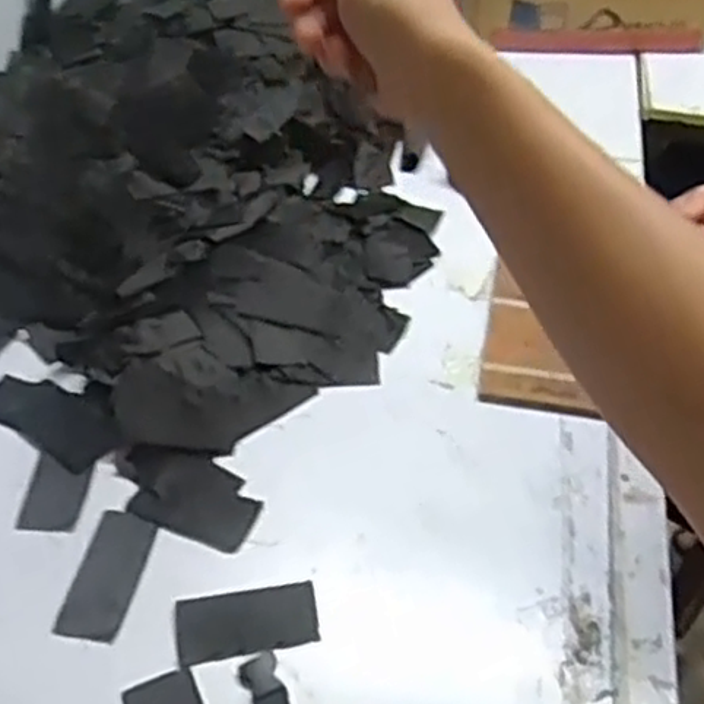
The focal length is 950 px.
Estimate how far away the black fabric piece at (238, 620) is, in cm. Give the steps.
Edge pixels: (176, 635), (317, 611)
Real span ≈ 12.2 cm
Span in pixels = √((317 - 176)² + (635 - 611)²) = 143 px
Distance from the camera = focal length · real span / span in pixels = 950 · 12.2 / 143 = 81.0 cm
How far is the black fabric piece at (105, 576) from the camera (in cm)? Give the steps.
Edge pixels: (135, 515), (79, 639)
Real span ≈ 11.9 cm
Span in pixels = √((135 - 79)² + (639 - 515)²) = 136 px
Distance from the camera = focal length · real span / span in pixels = 950 · 11.9 / 136 = 83.1 cm
